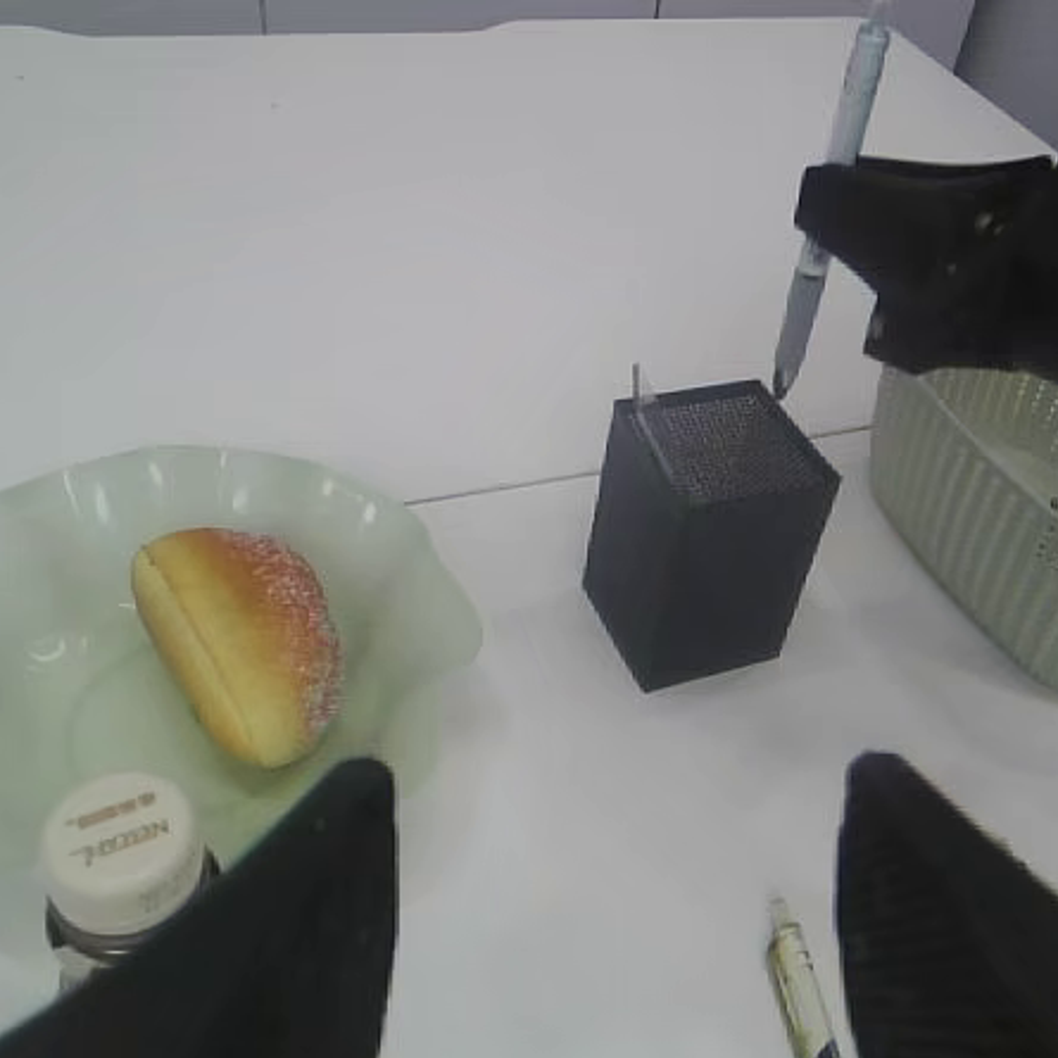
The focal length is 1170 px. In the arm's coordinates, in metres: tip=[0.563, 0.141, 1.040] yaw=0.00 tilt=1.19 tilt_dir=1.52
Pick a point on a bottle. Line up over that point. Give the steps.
Bottle: at (127, 861)
Spot straight below the gripper: below the image
Gap right in the image ≈ -0.084 m
Gap up in the image ≈ 0.065 m
Image right, in the arm's axes = (cos(yaw), sin(yaw)) = (cos(0.00), sin(0.00)) = (1.000, 0.000)
Image up, in the arm's axes = (-sin(yaw), cos(yaw)) = (0.000, 1.000)
Move = gap right × image right + gap up × image up = -0.084 × (1.000, 0.000) + 0.065 × (0.000, 1.000) = (-0.084, 0.065) m
Target = tip + move = (0.563, 0.141) + (-0.084, 0.065) = (0.479, 0.206) m
Length of the move = √((-0.084)² + 0.065²) = 0.106 m
Already lined up (within 0.02 m)? 0.106 ≥ 0.02, so no
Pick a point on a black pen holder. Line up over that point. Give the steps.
Black pen holder: at (719, 493)
Spot straight below the gripper: below the image
Gap right in the image ≈ 0.069 m
Gap up in the image ≈ 0.271 m
Image right, in the arm's axes = (cos(yaw), sin(yaw)) = (cos(0.00), sin(0.00)) = (1.000, 0.000)
Image up, in the arm's axes = (-sin(yaw), cos(yaw)) = (0.000, 1.000)
Move = gap right × image right + gap up × image up = 0.069 × (1.000, 0.000) + 0.271 × (0.000, 1.000) = (0.069, 0.271) m
Target = tip + move = (0.563, 0.141) + (0.069, 0.271) = (0.632, 0.412) m
Length of the move = √(0.069² + 0.271²) = 0.280 m
Already lined up (within 0.02 m)? 0.280 ≥ 0.02, so no
